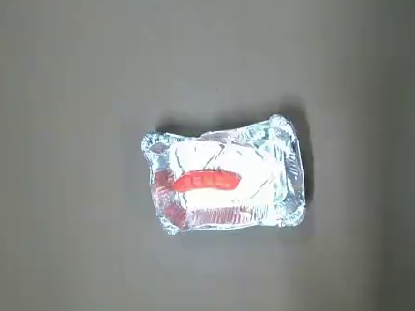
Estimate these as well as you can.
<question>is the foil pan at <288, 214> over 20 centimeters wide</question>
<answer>no</answer>
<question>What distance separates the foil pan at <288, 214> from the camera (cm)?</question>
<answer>52.9 centimeters from the camera.</answer>
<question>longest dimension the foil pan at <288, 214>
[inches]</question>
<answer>Around 8.9 inches, longest side.</answer>
